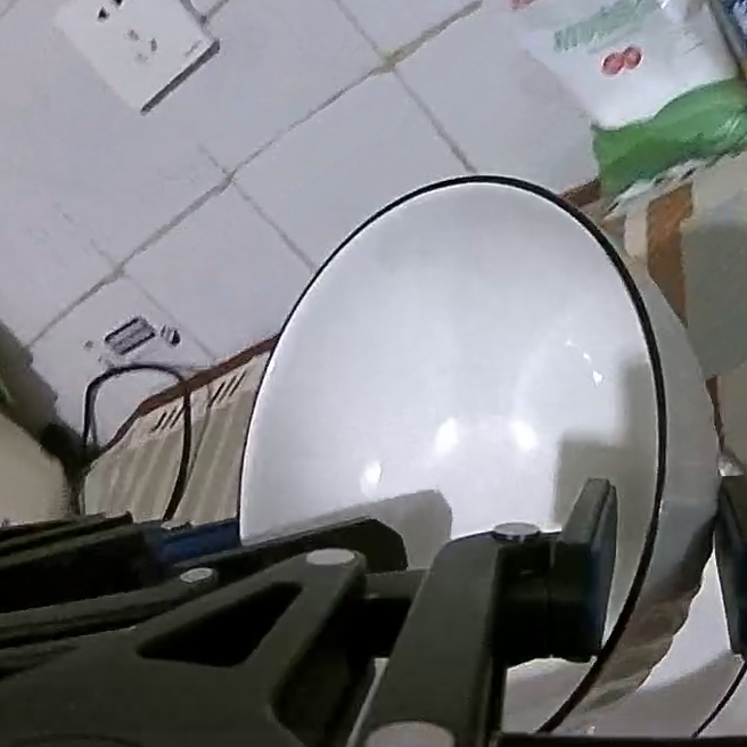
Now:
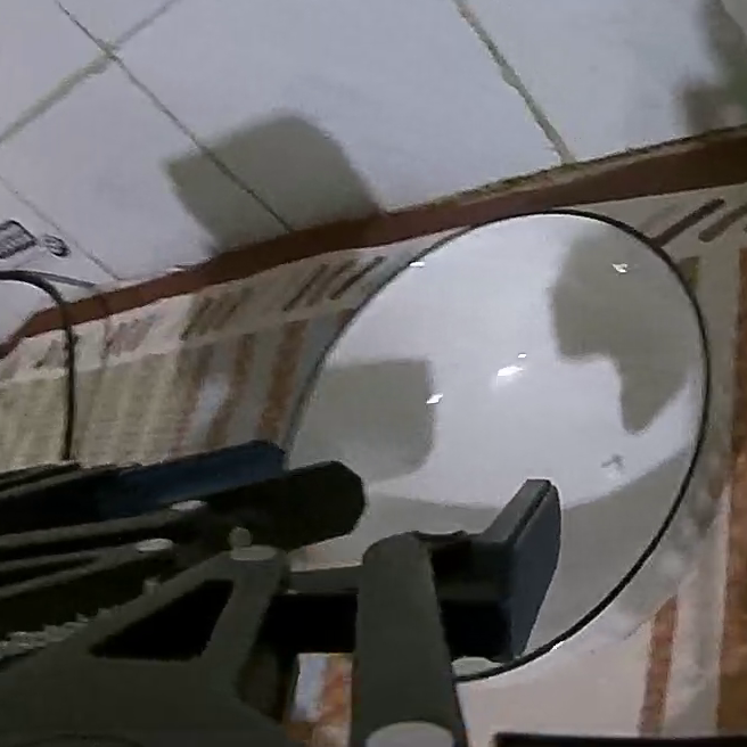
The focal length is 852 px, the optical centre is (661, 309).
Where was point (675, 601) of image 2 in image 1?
hidden
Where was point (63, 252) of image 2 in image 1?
[175, 340]
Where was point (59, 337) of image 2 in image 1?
[168, 409]
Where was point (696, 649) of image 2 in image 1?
hidden
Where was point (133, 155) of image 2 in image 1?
[238, 254]
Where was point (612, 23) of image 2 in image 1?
[517, 126]
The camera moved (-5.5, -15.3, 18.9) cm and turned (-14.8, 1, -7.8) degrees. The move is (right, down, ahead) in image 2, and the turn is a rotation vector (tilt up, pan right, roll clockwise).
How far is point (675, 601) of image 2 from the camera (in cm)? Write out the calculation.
Match in image 1: hidden, so can't triangulate
Depth by eye ≈ 20.6 cm
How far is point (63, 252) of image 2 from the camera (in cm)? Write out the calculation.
Match in image 1: (175, 340)
Lens distortion: too large to triangulate
Depth by eye ≈ 40.3 cm
